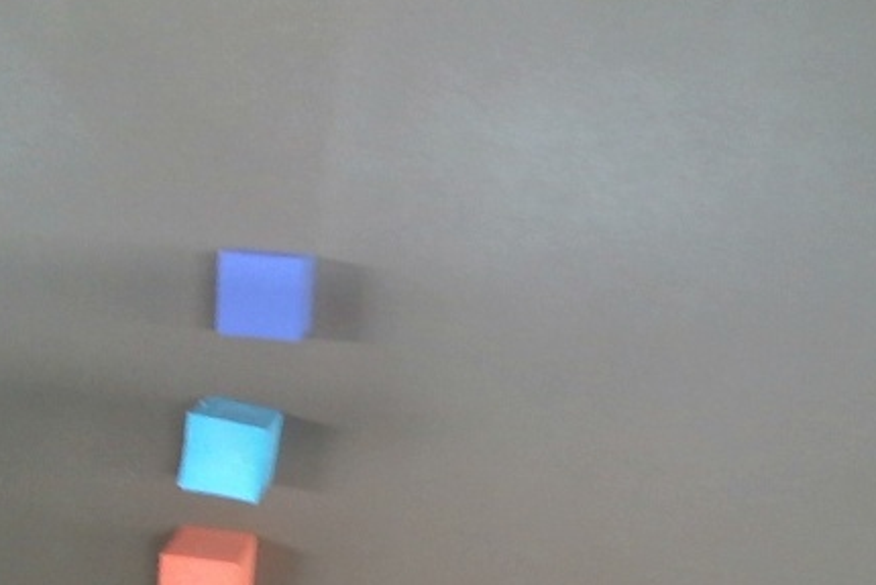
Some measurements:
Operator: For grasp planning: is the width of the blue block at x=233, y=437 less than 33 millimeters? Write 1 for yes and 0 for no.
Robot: 0
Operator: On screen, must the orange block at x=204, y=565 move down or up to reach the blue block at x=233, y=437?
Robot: up
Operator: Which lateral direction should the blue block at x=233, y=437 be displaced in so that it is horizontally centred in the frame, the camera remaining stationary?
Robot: right
